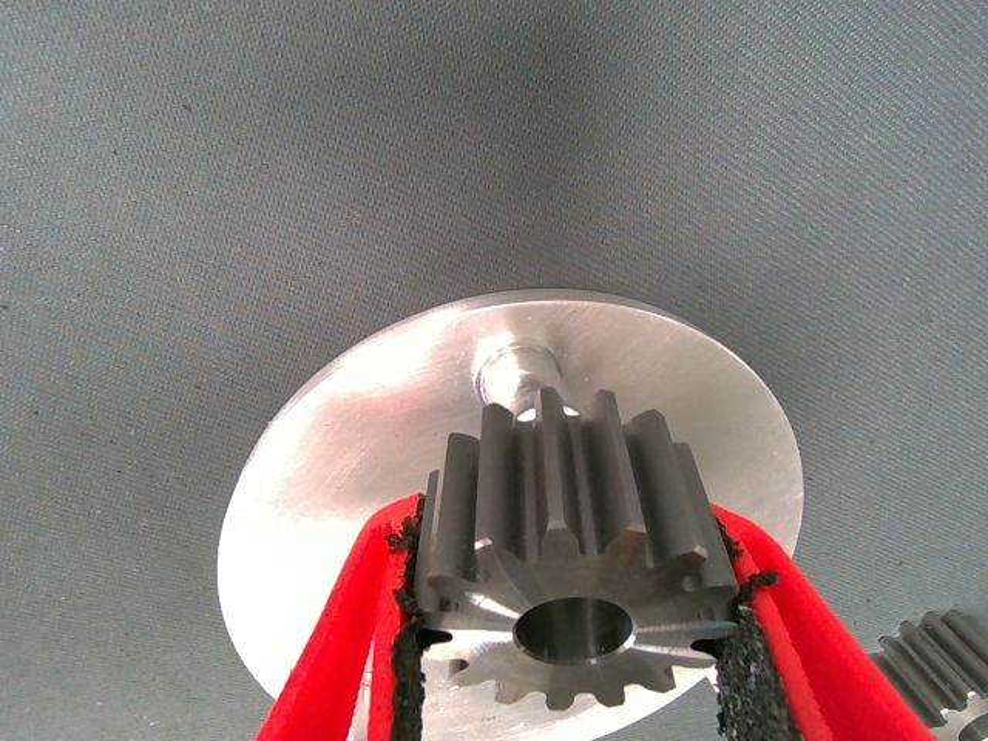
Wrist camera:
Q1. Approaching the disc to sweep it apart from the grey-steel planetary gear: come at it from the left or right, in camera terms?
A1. right

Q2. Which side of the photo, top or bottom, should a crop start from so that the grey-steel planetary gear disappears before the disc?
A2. bottom

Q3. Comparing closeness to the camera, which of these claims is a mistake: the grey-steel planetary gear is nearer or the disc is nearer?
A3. the disc is nearer

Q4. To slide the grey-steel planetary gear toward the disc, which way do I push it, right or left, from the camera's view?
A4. left

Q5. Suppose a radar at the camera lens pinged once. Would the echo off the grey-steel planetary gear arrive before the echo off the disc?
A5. yes

